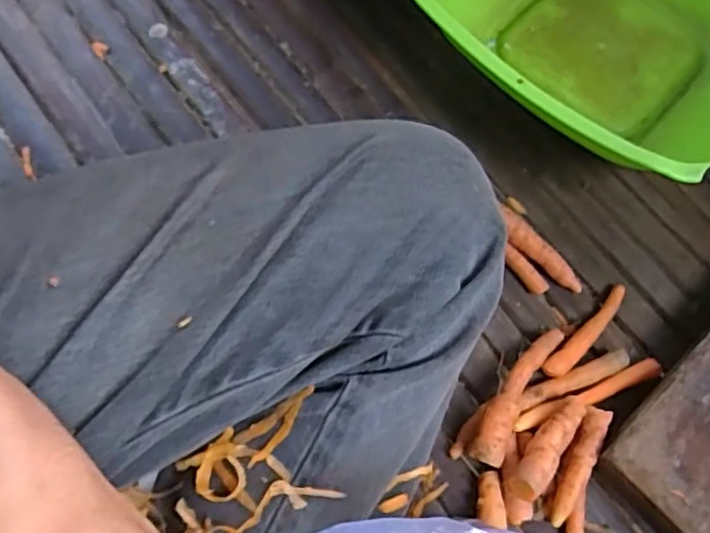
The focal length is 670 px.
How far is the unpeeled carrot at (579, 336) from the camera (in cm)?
45.1
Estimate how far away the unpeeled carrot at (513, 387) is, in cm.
42.1
